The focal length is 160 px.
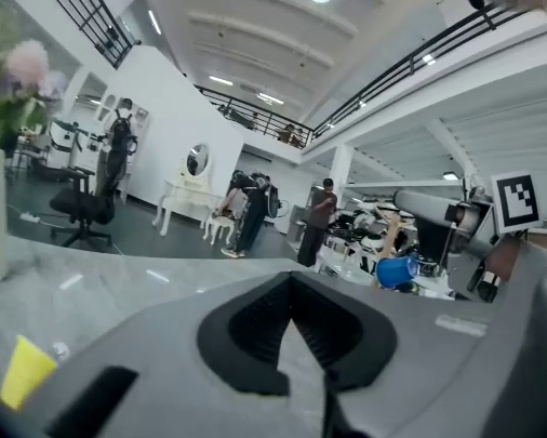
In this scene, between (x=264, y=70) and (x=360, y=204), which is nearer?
(x=360, y=204)

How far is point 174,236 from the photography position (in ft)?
7.541

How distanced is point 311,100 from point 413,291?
707.9cm

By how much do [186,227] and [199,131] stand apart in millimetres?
1946

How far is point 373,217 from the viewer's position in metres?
1.672

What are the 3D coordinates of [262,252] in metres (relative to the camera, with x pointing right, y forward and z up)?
(-0.211, 3.050, -0.623)

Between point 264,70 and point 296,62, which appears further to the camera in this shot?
point 264,70

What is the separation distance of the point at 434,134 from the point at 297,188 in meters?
4.555

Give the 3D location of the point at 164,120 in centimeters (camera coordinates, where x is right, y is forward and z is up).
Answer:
(-233.2, 271.6, 195.7)

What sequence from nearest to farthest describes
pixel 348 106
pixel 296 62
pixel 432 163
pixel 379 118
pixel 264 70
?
pixel 379 118 → pixel 432 163 → pixel 348 106 → pixel 296 62 → pixel 264 70

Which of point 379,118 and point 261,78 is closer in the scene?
point 379,118

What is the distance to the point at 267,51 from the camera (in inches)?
159.85

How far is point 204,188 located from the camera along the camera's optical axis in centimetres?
287.2

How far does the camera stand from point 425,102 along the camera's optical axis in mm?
985

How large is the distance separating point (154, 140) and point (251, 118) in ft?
10.866

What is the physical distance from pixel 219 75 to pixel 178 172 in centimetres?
703.7

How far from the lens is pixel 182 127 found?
2.832m

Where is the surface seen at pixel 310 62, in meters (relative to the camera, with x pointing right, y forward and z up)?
(1.237, 4.063, 5.472)

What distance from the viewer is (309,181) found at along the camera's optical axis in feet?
18.936

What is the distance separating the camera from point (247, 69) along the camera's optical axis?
5248 millimetres

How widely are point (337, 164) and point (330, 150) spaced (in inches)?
28.88

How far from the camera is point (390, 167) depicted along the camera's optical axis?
3288mm

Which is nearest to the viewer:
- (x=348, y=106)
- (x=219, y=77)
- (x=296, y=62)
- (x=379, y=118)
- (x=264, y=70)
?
(x=379, y=118)
